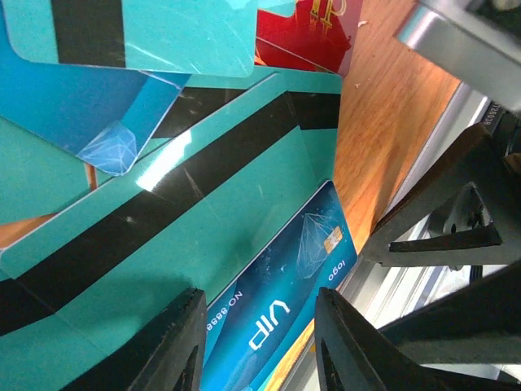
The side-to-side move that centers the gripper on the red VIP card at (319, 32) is 19 millimetres right.
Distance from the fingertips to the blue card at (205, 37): 75 millimetres.
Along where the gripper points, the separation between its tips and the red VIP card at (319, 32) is 46 millimetres.
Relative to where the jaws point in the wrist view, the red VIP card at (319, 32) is 74 millimetres up.
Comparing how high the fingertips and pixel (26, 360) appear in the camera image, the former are higher.
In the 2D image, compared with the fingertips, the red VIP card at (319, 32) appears higher.
